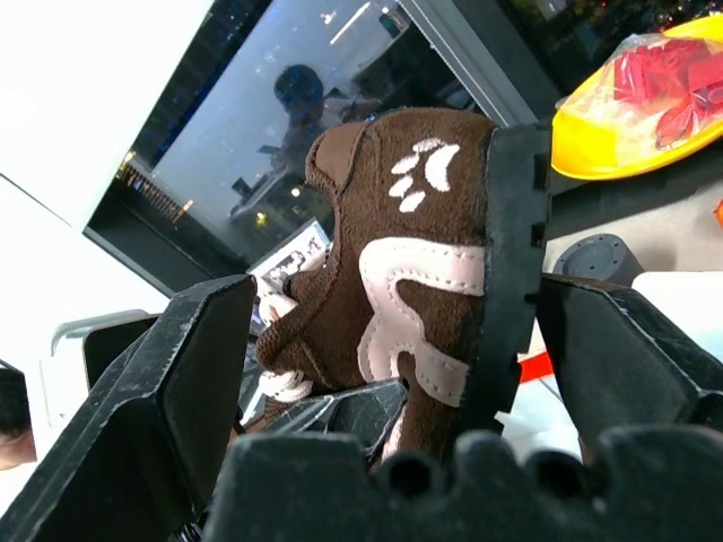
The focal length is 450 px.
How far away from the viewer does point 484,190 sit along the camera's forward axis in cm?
9.0

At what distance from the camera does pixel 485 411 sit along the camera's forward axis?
0.090 m

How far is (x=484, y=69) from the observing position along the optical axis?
66.9 centimetres

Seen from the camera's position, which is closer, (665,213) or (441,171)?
(441,171)

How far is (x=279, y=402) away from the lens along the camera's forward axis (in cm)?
13.6

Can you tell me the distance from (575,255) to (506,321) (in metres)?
0.347

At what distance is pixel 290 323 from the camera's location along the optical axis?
0.125m

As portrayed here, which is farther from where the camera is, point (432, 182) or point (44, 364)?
point (44, 364)

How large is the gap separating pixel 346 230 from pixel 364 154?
20 mm

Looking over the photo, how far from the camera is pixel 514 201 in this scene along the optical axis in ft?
0.278

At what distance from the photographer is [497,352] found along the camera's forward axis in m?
0.087

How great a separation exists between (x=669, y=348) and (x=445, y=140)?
59 millimetres

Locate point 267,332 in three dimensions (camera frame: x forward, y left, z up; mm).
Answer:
(129, 26, -18)

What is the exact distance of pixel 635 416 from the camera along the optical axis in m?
0.066

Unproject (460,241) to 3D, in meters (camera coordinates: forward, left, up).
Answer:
(0.091, -0.021, 0.006)

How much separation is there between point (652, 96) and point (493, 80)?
1.156 ft

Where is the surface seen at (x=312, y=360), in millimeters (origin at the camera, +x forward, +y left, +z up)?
(127, 12, -26)

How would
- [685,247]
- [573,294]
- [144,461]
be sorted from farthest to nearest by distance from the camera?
[685,247]
[573,294]
[144,461]

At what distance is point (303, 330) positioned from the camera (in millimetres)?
124

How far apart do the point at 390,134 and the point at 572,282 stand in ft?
0.178

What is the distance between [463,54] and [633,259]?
43.8 cm

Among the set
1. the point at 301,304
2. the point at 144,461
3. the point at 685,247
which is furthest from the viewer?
the point at 685,247
